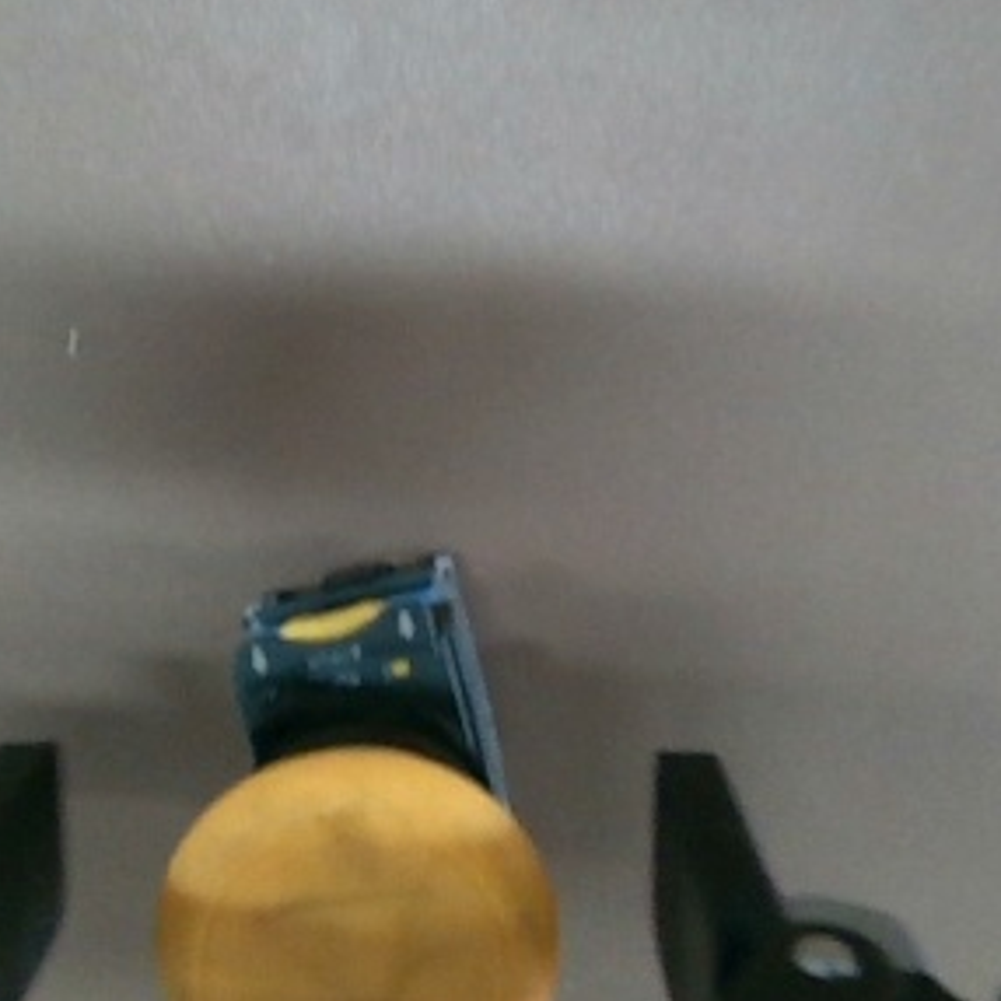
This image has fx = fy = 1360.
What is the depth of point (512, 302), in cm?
20.1
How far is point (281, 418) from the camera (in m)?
0.20
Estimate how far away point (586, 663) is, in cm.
20.6
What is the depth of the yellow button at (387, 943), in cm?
13.3
